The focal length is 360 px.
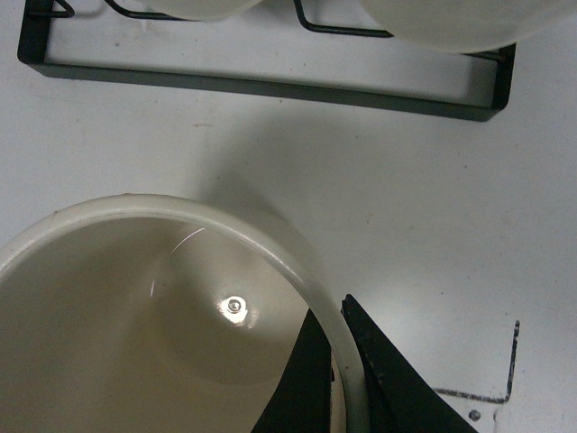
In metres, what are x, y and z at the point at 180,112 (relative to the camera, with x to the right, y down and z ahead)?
(-0.054, -0.054, 0.179)

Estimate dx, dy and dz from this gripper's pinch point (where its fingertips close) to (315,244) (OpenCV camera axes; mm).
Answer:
(4, -12, 67)

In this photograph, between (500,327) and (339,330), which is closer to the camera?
(339,330)

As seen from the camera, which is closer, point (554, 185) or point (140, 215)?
point (140, 215)

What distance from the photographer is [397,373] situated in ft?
0.224

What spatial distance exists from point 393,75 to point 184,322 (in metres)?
0.143

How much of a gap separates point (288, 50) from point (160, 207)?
0.422ft

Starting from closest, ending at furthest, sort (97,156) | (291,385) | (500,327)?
1. (291,385)
2. (500,327)
3. (97,156)

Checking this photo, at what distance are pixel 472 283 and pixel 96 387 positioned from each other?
15.4 centimetres

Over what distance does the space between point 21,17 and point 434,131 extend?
0.226 metres

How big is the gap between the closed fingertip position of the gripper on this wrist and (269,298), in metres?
0.052

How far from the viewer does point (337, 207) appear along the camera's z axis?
168 millimetres

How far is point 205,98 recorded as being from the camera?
17.8 cm

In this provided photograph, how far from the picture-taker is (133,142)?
0.590ft

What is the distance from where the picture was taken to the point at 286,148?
17.2 centimetres

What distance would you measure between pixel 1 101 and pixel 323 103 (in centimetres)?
17.2

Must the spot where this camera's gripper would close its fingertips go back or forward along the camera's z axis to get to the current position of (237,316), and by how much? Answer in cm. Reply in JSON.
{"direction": "forward", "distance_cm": 5.0}

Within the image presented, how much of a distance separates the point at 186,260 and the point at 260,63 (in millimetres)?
99

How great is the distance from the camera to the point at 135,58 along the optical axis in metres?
0.179

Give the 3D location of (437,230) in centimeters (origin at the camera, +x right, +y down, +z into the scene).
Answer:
(6.8, 0.4, 16.3)

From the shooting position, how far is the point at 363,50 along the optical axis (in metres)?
0.166

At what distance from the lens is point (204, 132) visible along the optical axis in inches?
6.95

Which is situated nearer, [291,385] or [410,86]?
[291,385]

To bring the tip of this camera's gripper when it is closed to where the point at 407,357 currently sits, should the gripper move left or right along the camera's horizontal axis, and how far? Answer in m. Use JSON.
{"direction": "right", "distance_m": 0.046}

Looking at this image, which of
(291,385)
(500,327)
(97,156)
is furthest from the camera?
(97,156)

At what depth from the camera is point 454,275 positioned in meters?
0.161

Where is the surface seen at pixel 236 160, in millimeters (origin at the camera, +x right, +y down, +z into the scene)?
(-25, -29, 174)
